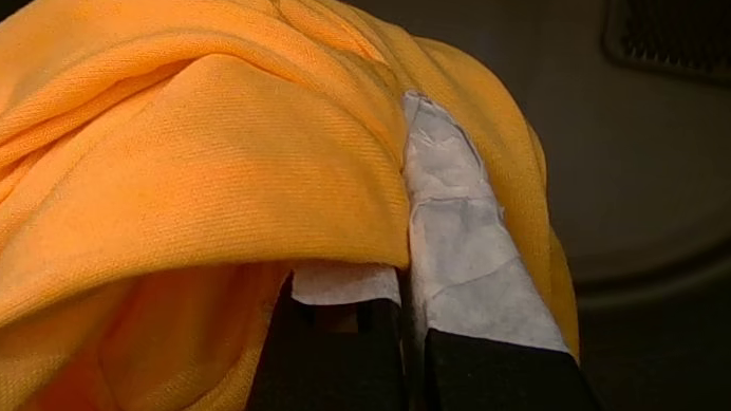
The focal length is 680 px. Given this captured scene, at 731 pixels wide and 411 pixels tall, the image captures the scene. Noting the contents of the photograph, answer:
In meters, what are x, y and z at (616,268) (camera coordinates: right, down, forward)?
(0.249, 0.061, 0.710)

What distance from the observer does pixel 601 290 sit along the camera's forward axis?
71.2 cm

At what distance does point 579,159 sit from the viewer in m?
0.708

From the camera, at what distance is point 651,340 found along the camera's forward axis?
2.203 ft

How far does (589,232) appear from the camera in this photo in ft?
2.356

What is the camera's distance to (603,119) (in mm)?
672

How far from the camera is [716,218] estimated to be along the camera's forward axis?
65.4 centimetres

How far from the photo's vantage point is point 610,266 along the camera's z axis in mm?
713

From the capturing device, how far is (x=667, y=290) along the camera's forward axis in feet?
2.219

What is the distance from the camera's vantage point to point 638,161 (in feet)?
2.241
